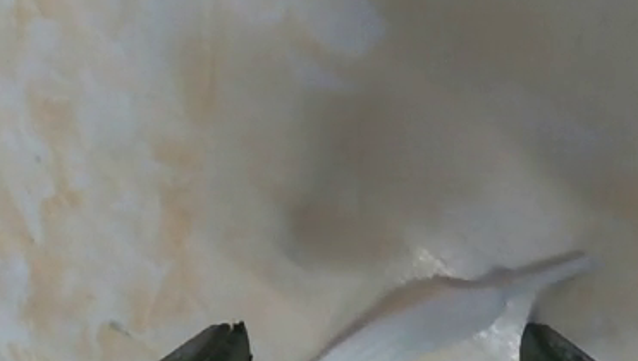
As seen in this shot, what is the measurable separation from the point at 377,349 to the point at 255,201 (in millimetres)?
42

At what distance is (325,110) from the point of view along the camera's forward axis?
0.143 meters

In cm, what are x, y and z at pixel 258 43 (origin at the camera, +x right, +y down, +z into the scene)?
(-1.1, -2.5, 14.3)

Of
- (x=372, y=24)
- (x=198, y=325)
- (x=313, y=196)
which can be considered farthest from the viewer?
(x=198, y=325)

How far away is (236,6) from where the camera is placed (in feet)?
0.467

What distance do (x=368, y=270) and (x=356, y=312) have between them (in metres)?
0.012

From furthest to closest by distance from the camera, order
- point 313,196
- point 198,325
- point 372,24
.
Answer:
point 198,325, point 313,196, point 372,24

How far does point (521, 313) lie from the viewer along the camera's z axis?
0.472 feet

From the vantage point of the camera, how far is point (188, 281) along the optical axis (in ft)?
0.581

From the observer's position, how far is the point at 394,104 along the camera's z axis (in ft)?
0.449

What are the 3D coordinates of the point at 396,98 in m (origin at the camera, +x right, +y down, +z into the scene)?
(0.014, -0.015, 0.136)

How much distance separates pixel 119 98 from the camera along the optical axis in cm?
16.2

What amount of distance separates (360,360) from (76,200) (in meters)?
0.076

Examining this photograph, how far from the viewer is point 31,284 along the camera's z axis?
200 millimetres

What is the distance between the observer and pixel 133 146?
0.166 meters

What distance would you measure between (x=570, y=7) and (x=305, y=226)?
0.226 ft

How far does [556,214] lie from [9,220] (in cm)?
13.4

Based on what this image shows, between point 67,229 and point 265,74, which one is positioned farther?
point 67,229

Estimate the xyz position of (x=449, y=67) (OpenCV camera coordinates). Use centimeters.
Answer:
(2.3, -1.9, 13.0)

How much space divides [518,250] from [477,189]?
14 millimetres

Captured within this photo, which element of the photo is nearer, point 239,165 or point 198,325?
point 239,165

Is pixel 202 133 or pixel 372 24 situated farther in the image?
pixel 202 133

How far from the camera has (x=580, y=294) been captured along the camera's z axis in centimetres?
13.7
